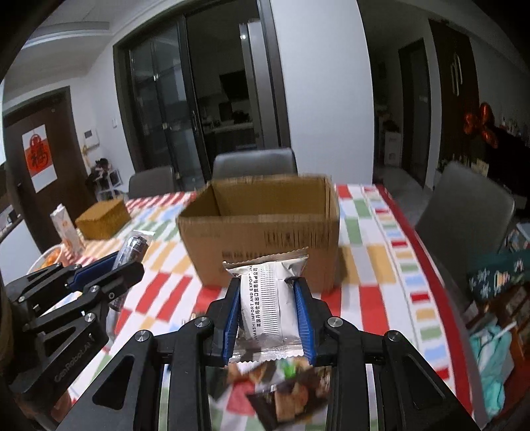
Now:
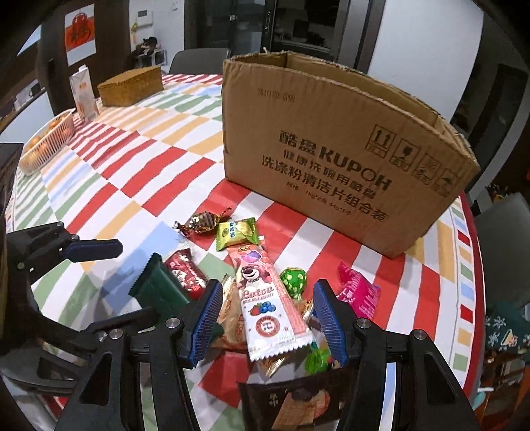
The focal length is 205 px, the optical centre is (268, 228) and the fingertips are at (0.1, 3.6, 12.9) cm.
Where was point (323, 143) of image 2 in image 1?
[245, 250]
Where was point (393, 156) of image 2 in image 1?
[282, 242]
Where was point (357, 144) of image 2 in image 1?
[261, 244]
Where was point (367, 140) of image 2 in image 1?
[264, 241]
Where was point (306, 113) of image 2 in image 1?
[229, 239]
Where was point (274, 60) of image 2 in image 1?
[204, 196]
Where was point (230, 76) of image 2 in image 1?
[181, 228]
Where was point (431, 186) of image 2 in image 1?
[314, 247]
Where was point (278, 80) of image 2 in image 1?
[207, 227]
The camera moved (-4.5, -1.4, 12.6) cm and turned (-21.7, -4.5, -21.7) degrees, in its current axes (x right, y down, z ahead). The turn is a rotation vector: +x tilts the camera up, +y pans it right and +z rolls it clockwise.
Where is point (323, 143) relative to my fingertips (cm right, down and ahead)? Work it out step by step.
Same point in image 1: (245, 250)
Lens distortion: too large to triangulate
Depth ≈ 15.2 cm
Right of the camera ≈ 4.5 cm
Down from the camera ≈ -6.9 cm
Offset = (right, down, depth) - fingertips = (4.5, -6.9, 15.2) - (0.1, 3.6, 12.9) = (4.4, -10.5, 2.3) cm
Between the fingers? no
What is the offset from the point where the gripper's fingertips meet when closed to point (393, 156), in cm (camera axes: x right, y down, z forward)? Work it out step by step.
Same point in image 1: (282, 242)
Lens distortion: too large to triangulate
Depth ≈ 12.6 cm
Right of the camera ≈ 9.4 cm
Down from the camera ≈ -5.4 cm
Offset = (right, down, depth) - fingertips = (9.4, -5.4, 12.6) - (0.1, 3.6, 12.9) = (9.3, -9.0, -0.3) cm
Between the fingers? no
